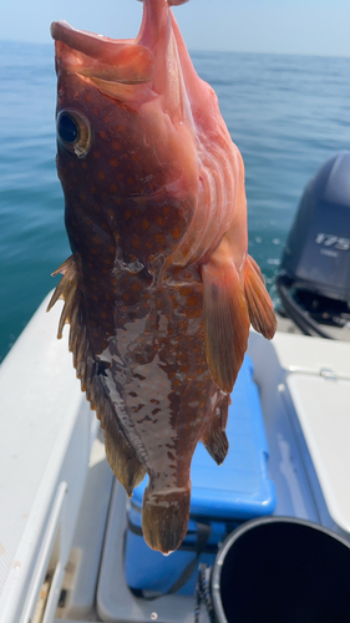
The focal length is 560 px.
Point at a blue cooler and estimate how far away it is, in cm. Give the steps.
Location: (209, 500)
Endpoints: (142, 592), (252, 363)
Apparent size = √((252 - 142)² + (592 - 363)²) = 254 px
Real size ≈ 65.3 cm
Depth = focal length × real size / apparent size = 560 × 65.3 / 254 = 144.0 cm
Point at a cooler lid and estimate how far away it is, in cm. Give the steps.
Location: (239, 464)
Endpoints: (216, 517), (250, 359)
Apparent size = √((250 - 216)² + (517 - 359)²) = 162 px
Real size ≈ 42.1 cm
Depth = focal length × real size / apparent size = 560 × 42.1 / 162 = 145.5 cm
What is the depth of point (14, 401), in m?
1.402
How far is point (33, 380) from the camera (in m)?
1.506
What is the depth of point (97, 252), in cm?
77.8
